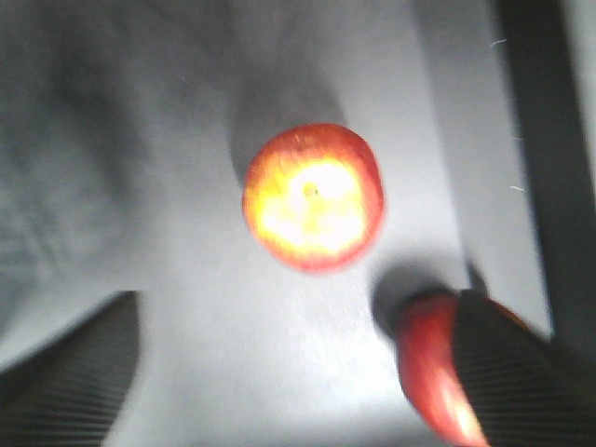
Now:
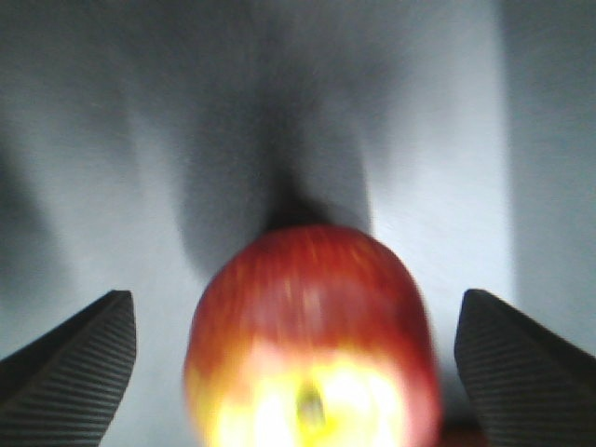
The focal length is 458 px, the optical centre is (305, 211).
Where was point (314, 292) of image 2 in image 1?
[310, 136]
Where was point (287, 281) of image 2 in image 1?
[296, 134]
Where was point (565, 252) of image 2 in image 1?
[478, 158]
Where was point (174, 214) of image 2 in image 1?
[228, 145]
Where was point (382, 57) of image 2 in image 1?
[351, 42]
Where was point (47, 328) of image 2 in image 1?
[144, 227]
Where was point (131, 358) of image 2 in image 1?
on the gripper
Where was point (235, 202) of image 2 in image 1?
[265, 136]
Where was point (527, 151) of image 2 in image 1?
[444, 93]
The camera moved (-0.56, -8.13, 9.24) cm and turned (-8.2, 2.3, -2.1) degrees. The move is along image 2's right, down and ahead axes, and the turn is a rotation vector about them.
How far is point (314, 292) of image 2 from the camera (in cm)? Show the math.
In image 1: (310, 136)
Lens distortion: small
Corrected for the turn = (310, 136) rotated by (8.2, -2.3, 2.1) degrees = (296, 66)
Parallax in y = 66 − 292 = -226 px
Pixels from centre = 66 − 211 = -145 px
Depth = (focal length × move down − pixels from centre × move ahead) / parallax = (458 × (-8.13) − (-145) × 9.24) / (-226) = (-3723.54 − (-1339.8)) / (-226) = -2383.74 / (-226) = 10.5 cm
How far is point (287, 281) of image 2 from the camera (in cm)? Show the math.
In image 1: (296, 134)
Lens distortion: small
Corrected for the turn = (296, 134) rotated by (8.2, -2.3, 2.1) degrees = (281, 64)
Parallax in y = 64 − 281 = -217 px
Pixels from centre = 64 − 211 = -147 px
Depth = (focal length × move down − pixels from centre × move ahead) / parallax = (458 × (-8.13) − (-147) × 9.24) / (-217) = (-3723.54 − (-1358.28)) / (-217) = -2365.26 / (-217) = 10.9 cm
